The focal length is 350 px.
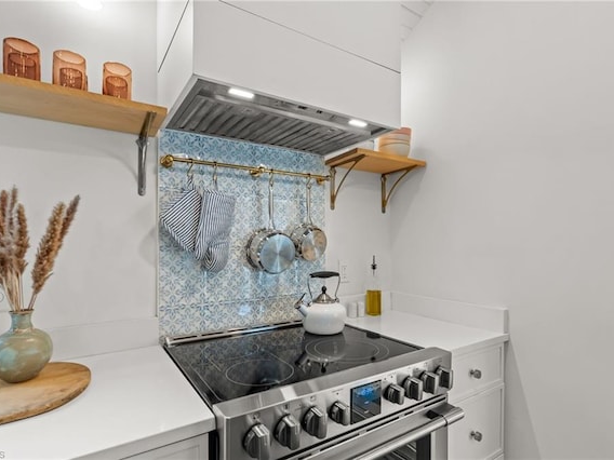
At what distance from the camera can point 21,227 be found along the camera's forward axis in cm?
87

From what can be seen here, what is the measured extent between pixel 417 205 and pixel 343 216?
401 millimetres

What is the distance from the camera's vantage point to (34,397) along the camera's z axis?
784 mm

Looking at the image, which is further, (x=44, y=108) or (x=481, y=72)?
(x=481, y=72)

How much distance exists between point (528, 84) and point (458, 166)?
41 cm

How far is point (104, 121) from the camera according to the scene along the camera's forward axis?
1.10 meters

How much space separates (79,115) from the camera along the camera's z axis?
3.45 feet

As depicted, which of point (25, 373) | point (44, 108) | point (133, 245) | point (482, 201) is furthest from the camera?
point (482, 201)

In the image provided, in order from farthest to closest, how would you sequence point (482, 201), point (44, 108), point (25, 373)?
1. point (482, 201)
2. point (44, 108)
3. point (25, 373)

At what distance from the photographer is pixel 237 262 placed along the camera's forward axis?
142 centimetres

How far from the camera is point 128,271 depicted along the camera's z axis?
47.3 inches

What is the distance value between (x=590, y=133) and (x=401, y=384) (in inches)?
42.7

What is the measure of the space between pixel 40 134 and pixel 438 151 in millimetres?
1625

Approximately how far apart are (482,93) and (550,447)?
1.45 meters

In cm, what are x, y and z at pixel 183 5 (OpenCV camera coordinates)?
(-35, -64, 98)

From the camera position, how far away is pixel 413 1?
5.80ft

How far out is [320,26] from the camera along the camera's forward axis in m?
1.11

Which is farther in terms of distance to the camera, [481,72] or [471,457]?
[481,72]

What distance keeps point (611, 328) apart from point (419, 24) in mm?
1642

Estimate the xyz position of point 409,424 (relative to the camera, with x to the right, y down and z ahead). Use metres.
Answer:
(0.32, 0.61, 1.08)

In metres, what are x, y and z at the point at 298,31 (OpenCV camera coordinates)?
(-0.03, -0.61, 1.07)

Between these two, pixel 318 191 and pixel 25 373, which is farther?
pixel 318 191

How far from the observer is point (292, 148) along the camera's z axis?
157 centimetres
